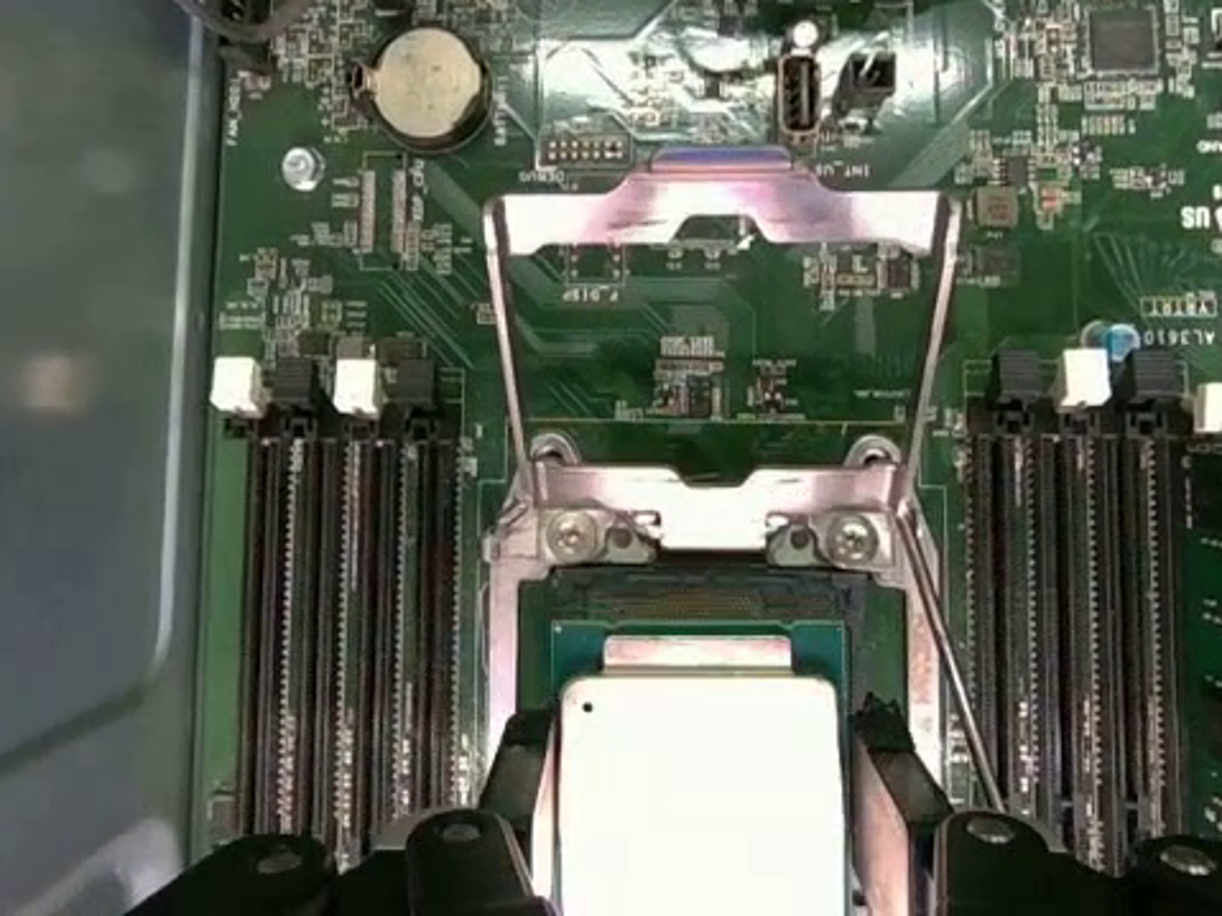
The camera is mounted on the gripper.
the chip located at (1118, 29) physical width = 1.1cm
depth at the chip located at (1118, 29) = 17.6cm
